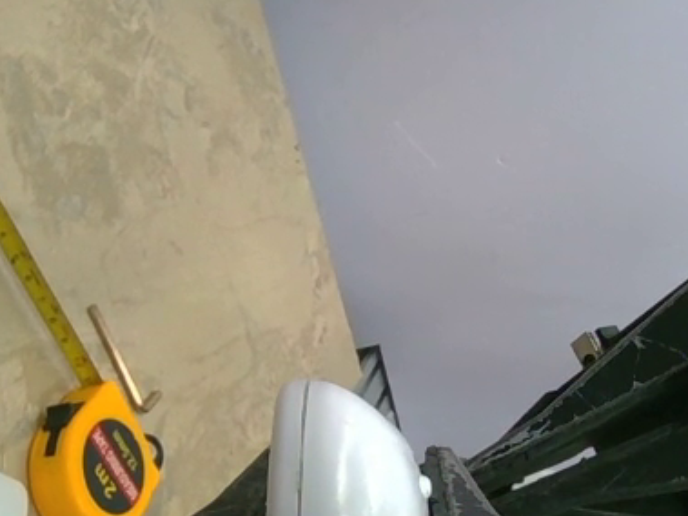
Prompt: Compute the norm of the vector from point column 471, row 173 to point column 9, row 204. Use cm. No need to be exact.
Response: ~49 cm.

Prompt: Work out how far point column 672, row 267 is from the camera's viewpoint. Use cm. No need to be exact.
Response: ~72 cm.

Prompt: Tell me how far into the scene point column 9, row 204 sits, measured from the camera. Use cm. No need to be exact.
Response: ~34 cm.

Prompt: Distance of point column 520, row 62 relative to point column 672, row 267? Use cm. No need to be exact.
Response: ~24 cm.

Prompt: Can you tell how far point column 273, row 113 is from the camera? Use cm. No need to be exact.
Response: ~68 cm.

Prompt: Please tell me the depth of point column 471, row 173 as seen from the camera. Use cm. No need to be exact.
Response: ~75 cm.

Prompt: I'm wondering how far point column 244, row 511 is from point column 273, row 113. Use cm. No need to be exact.
Response: ~59 cm.

